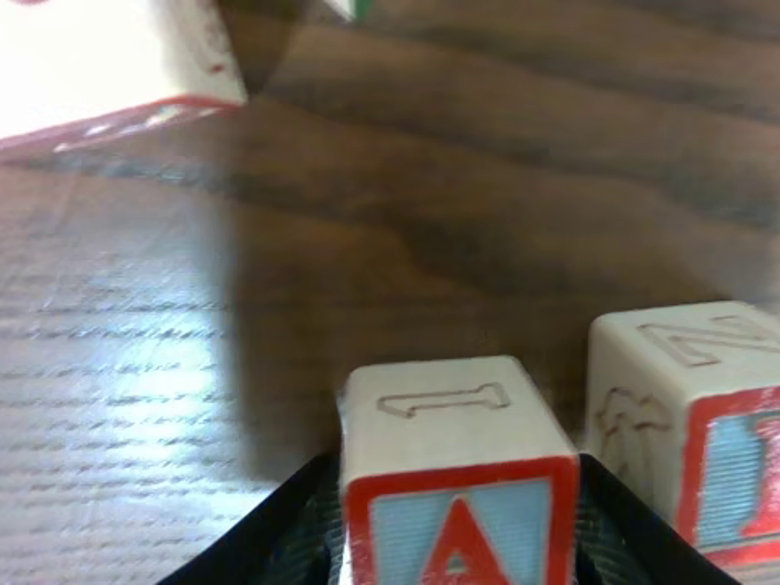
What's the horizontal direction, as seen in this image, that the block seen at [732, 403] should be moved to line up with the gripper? left
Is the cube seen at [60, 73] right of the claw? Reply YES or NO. NO
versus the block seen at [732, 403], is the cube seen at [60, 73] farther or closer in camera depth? closer
